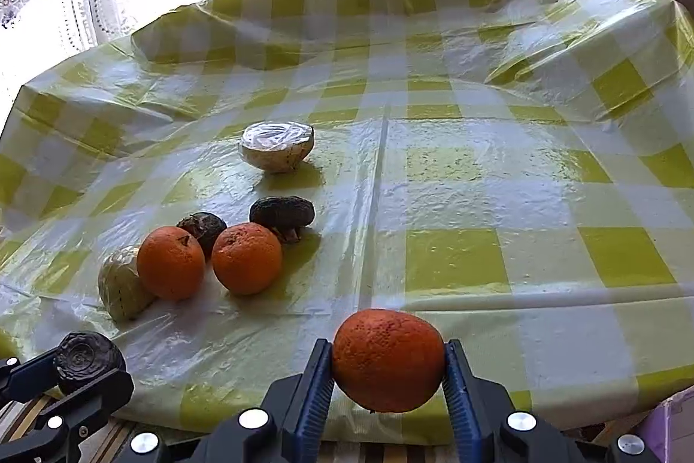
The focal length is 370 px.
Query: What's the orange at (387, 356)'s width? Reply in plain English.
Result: It's about 3.5 centimeters across.
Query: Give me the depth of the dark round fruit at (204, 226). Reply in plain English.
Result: I'd say 22.6 centimeters.
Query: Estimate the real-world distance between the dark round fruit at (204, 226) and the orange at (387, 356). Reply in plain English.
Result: Around 18.0 centimeters, point to point.
